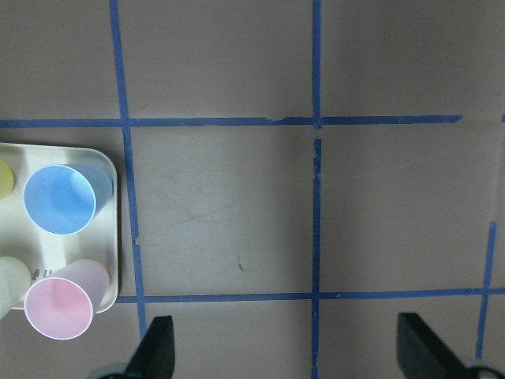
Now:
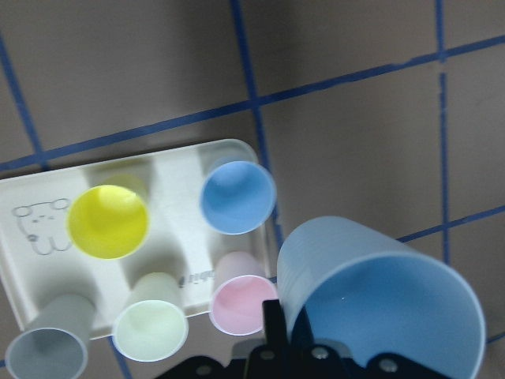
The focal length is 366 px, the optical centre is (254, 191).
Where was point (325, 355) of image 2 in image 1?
on the gripper
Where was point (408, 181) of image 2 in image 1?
[356, 254]
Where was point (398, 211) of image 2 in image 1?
[341, 283]
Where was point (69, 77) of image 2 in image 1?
[46, 82]
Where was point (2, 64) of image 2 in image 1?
out of view
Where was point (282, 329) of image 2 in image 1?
on the gripper
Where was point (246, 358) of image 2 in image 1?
on the gripper
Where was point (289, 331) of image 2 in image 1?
on the gripper
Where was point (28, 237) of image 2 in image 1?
out of view
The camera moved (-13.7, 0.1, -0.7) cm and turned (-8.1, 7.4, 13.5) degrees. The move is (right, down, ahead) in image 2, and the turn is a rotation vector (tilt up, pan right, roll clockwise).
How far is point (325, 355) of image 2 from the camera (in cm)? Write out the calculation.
Match in image 1: it moves with the camera, so can't triangulate
Depth by eye ≈ 11.2 cm
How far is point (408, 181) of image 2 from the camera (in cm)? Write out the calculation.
Match in image 1: (356, 254)
Lens distortion: small
Without the rotation = (356, 254) rotated by (8.1, -7.4, -13.5) degrees = (312, 182)
Parallax in x = 312 - 408 = -96 px
Pixels from centre = 312 - 254 = 58 px
Depth = (focal length * move right - pixels from centre * move ahead) / parallax = (366 * (-13.7) - 58 * (-0.7)) / (-96) = (-5014.2 - (-40.6)) / (-96) = -4973.6 / (-96) = 51.8 cm
